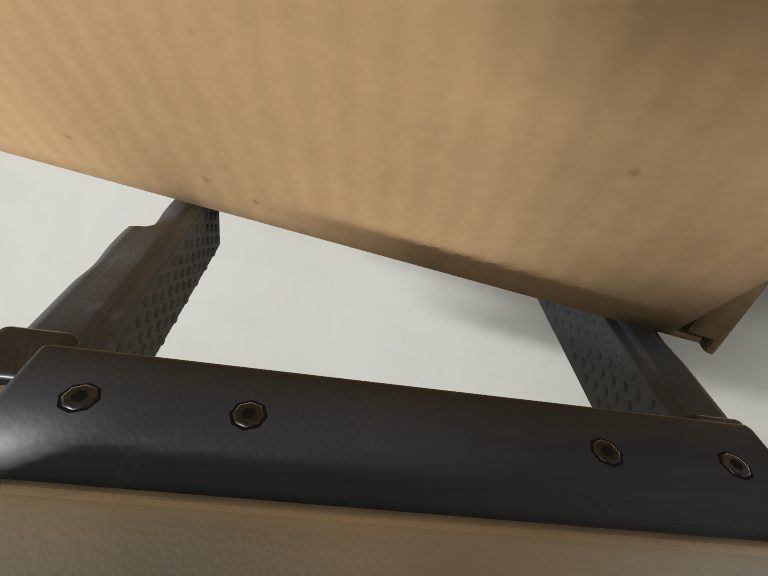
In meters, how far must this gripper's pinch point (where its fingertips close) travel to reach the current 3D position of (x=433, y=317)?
0.08

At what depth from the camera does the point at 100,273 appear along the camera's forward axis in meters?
0.10

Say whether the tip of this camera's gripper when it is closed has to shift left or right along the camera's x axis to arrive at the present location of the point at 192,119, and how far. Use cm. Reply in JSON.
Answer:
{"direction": "left", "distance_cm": 4.1}

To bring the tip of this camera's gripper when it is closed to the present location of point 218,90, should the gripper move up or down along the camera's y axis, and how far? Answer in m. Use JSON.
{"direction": "up", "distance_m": 0.022}

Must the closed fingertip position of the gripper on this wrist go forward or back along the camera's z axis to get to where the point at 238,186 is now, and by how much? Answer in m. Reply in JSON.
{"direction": "back", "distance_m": 0.041}

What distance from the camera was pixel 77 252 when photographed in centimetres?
25.4

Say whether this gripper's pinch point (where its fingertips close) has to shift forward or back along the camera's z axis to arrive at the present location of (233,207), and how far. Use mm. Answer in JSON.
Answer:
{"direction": "back", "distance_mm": 30}

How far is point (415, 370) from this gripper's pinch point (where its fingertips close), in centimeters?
10.9

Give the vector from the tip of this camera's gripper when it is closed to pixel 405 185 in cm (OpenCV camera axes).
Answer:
(0.3, -0.6, -6.0)

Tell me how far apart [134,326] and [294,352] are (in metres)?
0.17

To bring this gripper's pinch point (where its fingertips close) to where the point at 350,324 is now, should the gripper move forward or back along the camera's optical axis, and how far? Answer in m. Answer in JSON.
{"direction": "forward", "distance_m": 0.084}

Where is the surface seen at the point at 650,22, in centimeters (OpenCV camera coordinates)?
(3.1, -3.1, 5.3)

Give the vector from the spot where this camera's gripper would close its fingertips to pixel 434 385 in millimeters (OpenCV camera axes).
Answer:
(26, 68, 93)

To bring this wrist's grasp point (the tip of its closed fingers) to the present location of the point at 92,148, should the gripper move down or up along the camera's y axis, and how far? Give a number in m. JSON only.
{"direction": "up", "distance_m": 0.021}

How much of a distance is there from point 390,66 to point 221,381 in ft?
0.17

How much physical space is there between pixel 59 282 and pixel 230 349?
11.2 centimetres

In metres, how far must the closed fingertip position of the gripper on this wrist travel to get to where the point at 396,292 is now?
0.07

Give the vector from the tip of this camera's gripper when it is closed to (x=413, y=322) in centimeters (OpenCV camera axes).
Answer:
(1.3, 3.2, 7.4)

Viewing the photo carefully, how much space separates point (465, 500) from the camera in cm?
5.4

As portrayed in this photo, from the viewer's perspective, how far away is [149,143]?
0.11 metres
